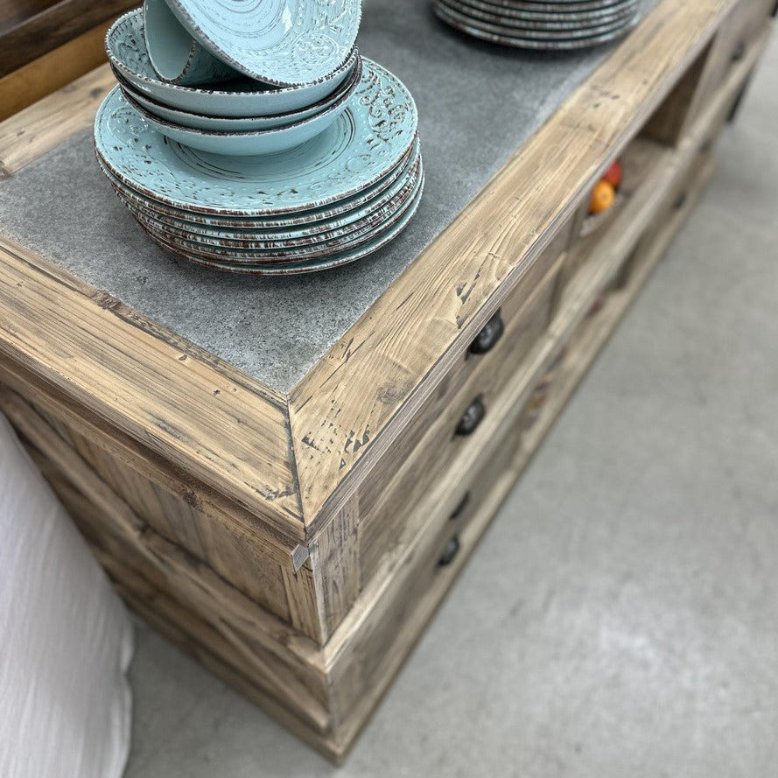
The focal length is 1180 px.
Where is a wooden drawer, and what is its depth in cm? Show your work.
Location: (448, 424)
Endpoints: (361, 574), (561, 259)
Size in pixels = sqrt((561 - 361)^2 + (574 - 259)^2) = 373 px
Physical size: about 38.0 cm
Depth = focal length * physical size / size in pixels = 1180 * 38.0 / 373 = 120.2 cm
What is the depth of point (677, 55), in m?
1.277
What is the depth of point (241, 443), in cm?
92.7
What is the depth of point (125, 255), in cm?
103.5
